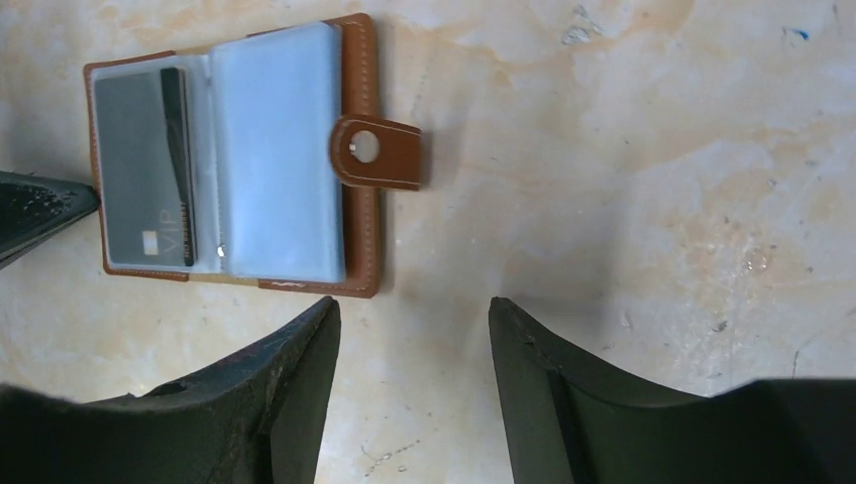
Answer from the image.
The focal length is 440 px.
**Would the grey credit card located at (140, 100) be in the half of this photo touching the neighbouring image if the neighbour went on the left? Answer in JSON.**
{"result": "yes"}

**Which side edge, left or right, could the grey credit card located at (140, 100) reach with the shorter sideways trip? Answer in JSON.**
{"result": "left"}

